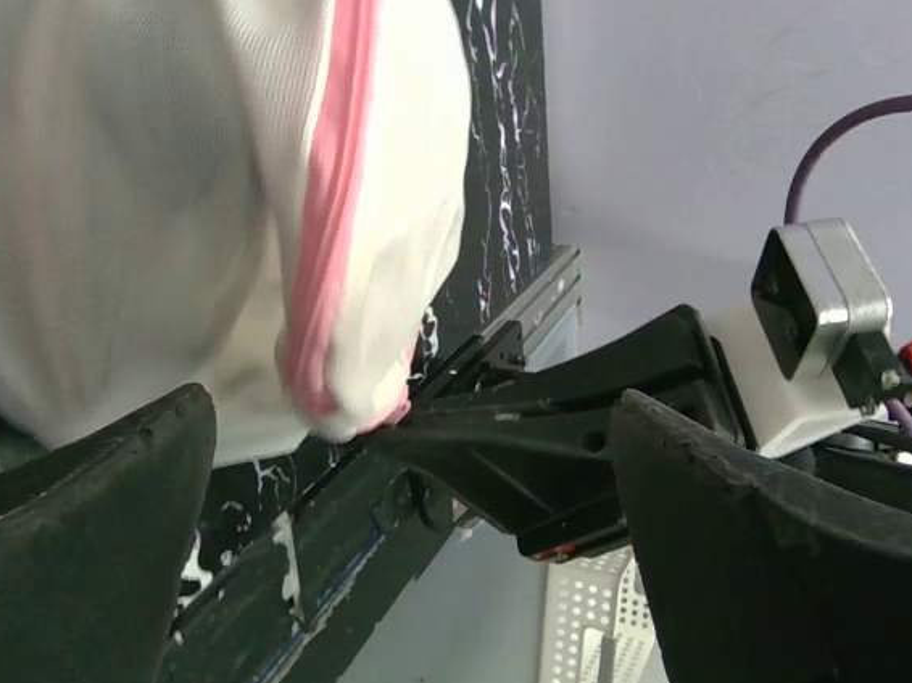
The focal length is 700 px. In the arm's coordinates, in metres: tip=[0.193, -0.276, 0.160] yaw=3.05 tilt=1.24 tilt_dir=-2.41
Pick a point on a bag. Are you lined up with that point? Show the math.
Bag: at (184, 161)
Going straight down, the gripper lands at: (312, 385)
Error right in the image ≈ -0.017 m
Error up in the image ≈ 0.050 m
Image right, in the arm's axes = (cos(yaw), sin(yaw)) = (cos(3.05), sin(3.05)) = (-0.996, 0.091)
Image up, in the arm's axes = (-sin(yaw), cos(yaw)) = (-0.091, -0.996)
Move = error right × image right + error up × image up = -0.017 × (-0.996, 0.091) + 0.050 × (-0.091, -0.996) = (0.012, -0.051) m
Target = tip + move = (0.193, -0.276) + (0.012, -0.051) = (0.205, -0.327) m
Length of the move = √(0.012² + (-0.051)²) = 0.052 m
Lined up (within 0.02 m)? 0.052 ≥ 0.02, so no
